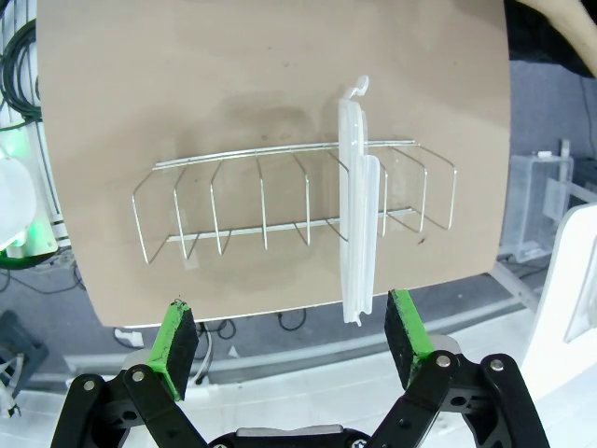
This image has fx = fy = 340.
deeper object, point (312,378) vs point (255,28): point (312,378)
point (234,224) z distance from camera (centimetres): 39
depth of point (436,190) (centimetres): 41
